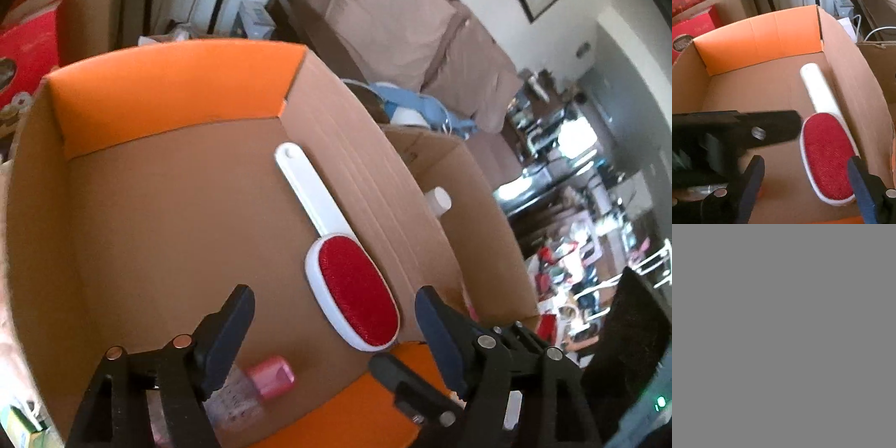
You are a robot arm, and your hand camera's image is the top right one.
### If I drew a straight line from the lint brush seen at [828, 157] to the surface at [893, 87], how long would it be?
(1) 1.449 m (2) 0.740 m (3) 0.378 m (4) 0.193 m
4

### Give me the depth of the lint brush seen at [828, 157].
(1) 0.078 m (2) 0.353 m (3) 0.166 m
3

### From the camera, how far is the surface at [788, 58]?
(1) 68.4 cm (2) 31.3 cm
2

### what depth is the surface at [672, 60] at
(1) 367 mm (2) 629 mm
2

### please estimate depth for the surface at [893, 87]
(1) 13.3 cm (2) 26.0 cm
2

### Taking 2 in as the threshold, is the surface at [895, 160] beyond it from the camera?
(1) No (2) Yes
2

